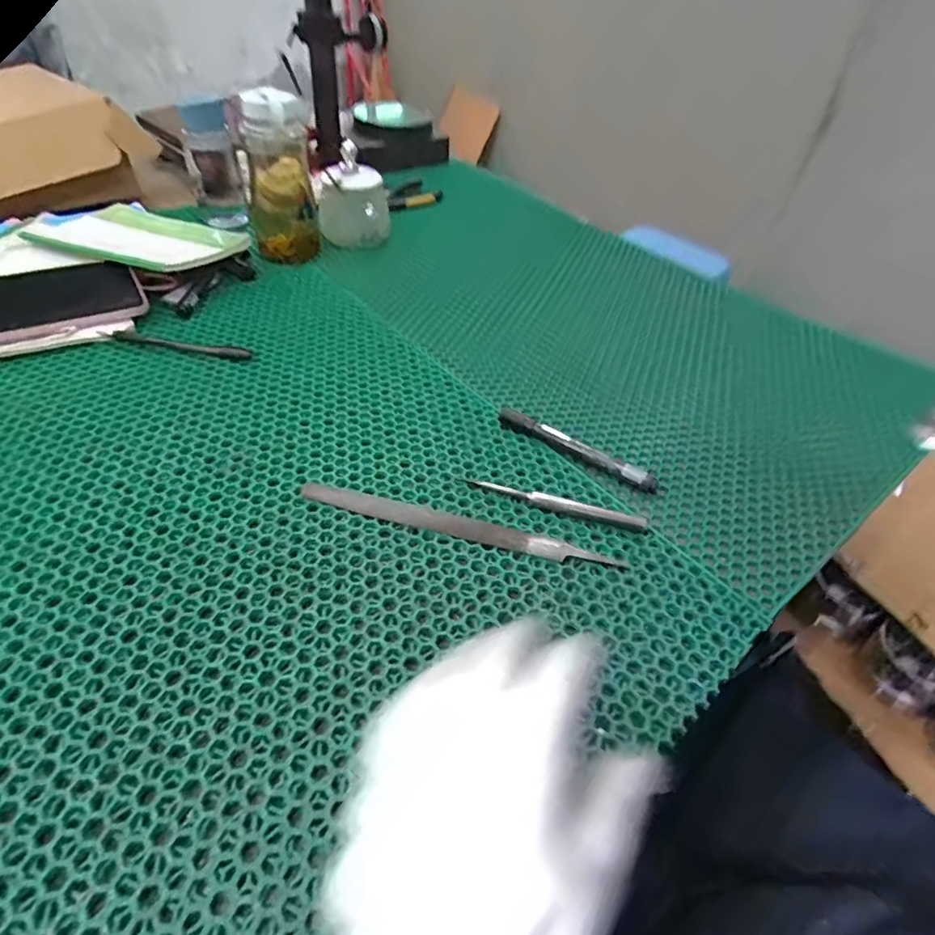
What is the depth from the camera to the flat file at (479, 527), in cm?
41.4
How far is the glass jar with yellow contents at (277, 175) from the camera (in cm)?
67.2
